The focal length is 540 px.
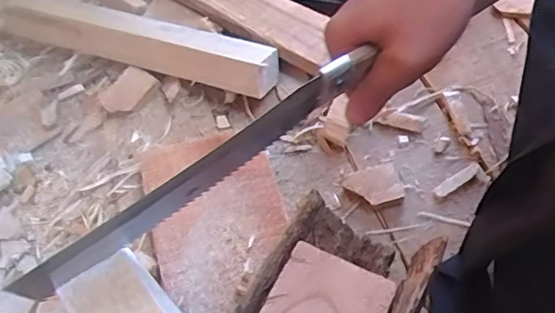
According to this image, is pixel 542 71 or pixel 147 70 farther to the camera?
pixel 147 70

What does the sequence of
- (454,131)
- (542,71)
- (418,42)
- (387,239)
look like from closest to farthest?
1. (418,42)
2. (542,71)
3. (387,239)
4. (454,131)

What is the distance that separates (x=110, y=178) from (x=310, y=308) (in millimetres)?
217

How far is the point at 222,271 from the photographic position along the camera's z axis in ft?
1.167

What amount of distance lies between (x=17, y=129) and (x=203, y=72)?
16.7 centimetres

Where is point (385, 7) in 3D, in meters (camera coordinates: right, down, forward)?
(0.057, -0.079, 0.287)

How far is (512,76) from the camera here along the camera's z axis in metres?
0.467

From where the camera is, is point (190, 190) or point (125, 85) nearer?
point (190, 190)

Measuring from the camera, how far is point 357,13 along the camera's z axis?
298mm

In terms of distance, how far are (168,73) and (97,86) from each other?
0.079 meters

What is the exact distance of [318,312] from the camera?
28.1 cm

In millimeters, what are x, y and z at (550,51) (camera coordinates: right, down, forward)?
(159, -61, 314)

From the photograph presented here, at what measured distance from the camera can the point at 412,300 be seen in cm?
28.5

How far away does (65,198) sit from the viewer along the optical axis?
0.421m

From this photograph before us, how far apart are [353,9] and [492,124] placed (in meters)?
0.194

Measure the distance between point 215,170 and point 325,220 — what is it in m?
0.094

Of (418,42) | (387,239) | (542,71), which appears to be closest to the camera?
(418,42)

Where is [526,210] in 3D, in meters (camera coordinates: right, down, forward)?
(0.132, 0.029, 0.287)

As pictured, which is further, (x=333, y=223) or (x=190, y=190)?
(x=333, y=223)

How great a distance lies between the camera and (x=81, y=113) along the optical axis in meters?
0.473

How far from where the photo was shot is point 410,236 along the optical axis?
1.264 feet

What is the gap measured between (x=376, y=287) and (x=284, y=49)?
0.788 ft

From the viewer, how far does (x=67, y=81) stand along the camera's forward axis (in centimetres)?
48.6
